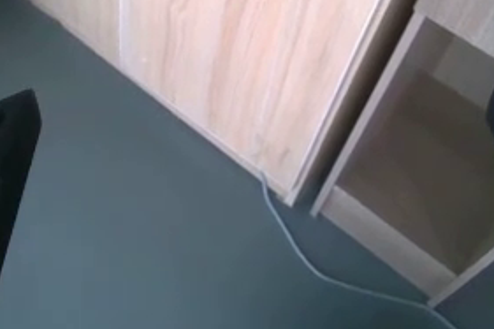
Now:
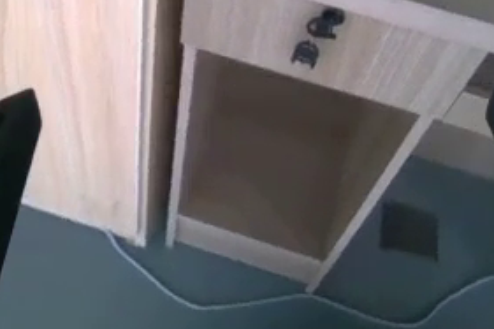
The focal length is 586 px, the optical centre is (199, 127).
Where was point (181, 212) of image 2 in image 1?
[338, 183]
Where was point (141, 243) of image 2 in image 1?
[289, 202]
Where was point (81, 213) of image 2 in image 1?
[251, 154]
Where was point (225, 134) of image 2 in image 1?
[398, 134]
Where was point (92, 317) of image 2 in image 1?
[228, 246]
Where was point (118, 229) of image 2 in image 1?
[276, 181]
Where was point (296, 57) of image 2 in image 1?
out of view
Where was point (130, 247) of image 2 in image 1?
[279, 203]
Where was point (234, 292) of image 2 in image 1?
[359, 277]
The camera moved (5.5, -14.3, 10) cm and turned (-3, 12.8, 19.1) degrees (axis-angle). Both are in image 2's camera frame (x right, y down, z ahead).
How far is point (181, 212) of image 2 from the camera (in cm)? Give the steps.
In image 1: (338, 183)
Lens distortion: small
Corrected for the turn = (338, 183) rotated by (3, -12.8, -19.1) degrees = (212, 126)
Shift in y = 126 - 212 = -86 px
Pixels from centre = 126 - 127 = -1 px
Depth = (focal length * move down - pixels from centre * move ahead) / shift = (586 * (-14.3) - (-1) * 10) / (-86) = (-8379.8 - (-10)) / (-86) = -8369.8 / (-86) = 97.3 cm
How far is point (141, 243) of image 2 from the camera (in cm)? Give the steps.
In image 1: (289, 202)
Lens distortion: small
Corrected for the turn = (289, 202) rotated by (3, -12.8, -19.1) degrees = (174, 159)
Shift in y = 159 - 243 = -84 px
Pixels from centre = 159 - 127 = 32 px
Depth = (focal length * move down - pixels from centre * move ahead) / shift = (586 * (-14.3) - 32 * 10) / (-84) = (-8379.8 - 320) / (-84) = -8699.8 / (-84) = 103.6 cm
